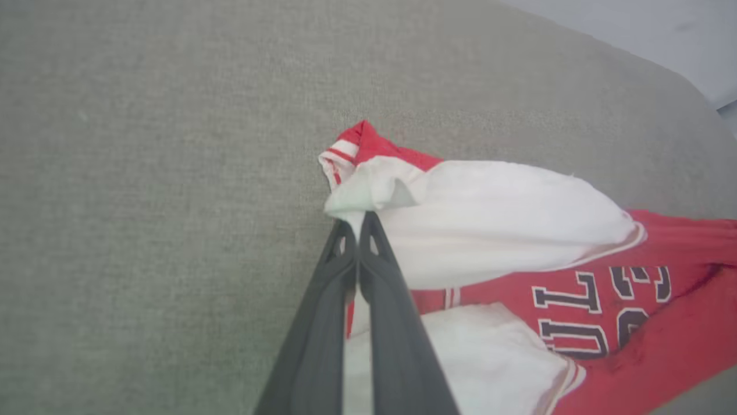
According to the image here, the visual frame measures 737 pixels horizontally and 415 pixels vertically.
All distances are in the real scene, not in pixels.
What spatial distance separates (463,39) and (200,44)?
0.748ft

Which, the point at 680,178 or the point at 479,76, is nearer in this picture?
the point at 479,76

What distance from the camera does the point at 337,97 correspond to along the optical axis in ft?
0.65

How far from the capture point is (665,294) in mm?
230

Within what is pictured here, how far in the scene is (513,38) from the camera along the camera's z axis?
0.973 feet

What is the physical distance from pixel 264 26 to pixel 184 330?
207mm

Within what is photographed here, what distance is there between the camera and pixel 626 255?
0.749ft

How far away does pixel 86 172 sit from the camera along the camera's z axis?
0.14 meters

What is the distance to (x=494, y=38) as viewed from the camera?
0.940ft

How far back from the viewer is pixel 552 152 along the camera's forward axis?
24.0 cm

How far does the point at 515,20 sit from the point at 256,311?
0.39 metres

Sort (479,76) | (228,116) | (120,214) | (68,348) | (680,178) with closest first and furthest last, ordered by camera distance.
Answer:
(68,348) < (120,214) < (228,116) < (479,76) < (680,178)

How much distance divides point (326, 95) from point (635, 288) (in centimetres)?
28.2

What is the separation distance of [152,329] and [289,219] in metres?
0.08

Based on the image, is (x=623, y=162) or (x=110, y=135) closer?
(x=110, y=135)

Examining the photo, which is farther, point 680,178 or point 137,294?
point 680,178

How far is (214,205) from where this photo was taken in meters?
0.15

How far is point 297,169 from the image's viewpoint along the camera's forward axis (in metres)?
0.17

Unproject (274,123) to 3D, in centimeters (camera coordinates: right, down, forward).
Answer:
(-5.9, -5.3, 17.8)

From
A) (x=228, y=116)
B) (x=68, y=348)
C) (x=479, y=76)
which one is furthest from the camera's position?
(x=479, y=76)

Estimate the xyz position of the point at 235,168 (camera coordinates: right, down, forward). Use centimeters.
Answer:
(-7.6, -2.2, 16.1)

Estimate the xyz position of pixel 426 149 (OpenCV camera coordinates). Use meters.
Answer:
(0.041, -0.042, 0.203)

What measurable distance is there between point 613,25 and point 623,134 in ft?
1.60
